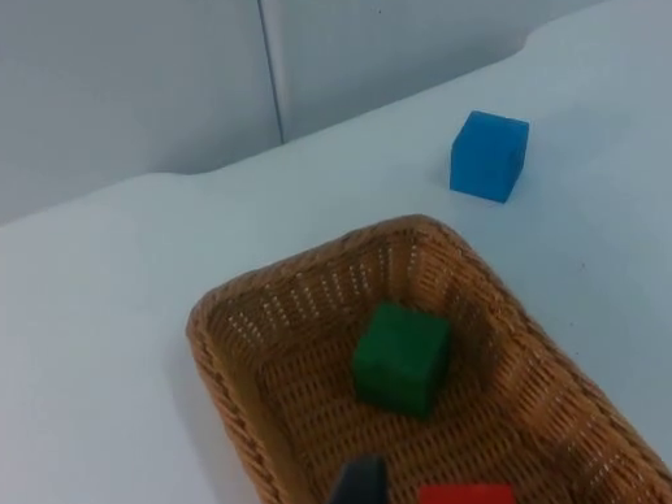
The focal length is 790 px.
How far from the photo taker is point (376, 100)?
2.612 ft

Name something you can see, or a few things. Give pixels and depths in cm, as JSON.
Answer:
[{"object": "blue cube", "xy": [486, 157], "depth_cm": 63.0}, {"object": "basket", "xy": [243, 390], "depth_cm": 49.8}, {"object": "green cube", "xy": [402, 357], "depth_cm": 47.9}]

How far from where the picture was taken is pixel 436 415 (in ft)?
1.666

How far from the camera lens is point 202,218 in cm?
66.7

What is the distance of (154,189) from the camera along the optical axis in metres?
0.697

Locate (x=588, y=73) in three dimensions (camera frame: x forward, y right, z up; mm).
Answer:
(774, 243, 172)

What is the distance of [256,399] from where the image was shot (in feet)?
1.683

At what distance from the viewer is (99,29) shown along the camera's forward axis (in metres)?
0.606

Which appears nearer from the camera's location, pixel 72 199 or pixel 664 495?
pixel 664 495

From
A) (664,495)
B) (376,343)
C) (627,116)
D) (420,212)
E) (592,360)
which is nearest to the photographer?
(664,495)

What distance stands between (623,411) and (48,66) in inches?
18.64

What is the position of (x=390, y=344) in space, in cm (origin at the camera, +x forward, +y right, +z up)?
(48.7, 3.4, -5.7)

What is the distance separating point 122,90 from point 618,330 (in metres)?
0.421

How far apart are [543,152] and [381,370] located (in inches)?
12.20

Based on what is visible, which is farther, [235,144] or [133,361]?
[235,144]

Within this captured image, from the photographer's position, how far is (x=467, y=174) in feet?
2.138

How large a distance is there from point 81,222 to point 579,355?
1.349ft

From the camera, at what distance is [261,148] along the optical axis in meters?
0.761
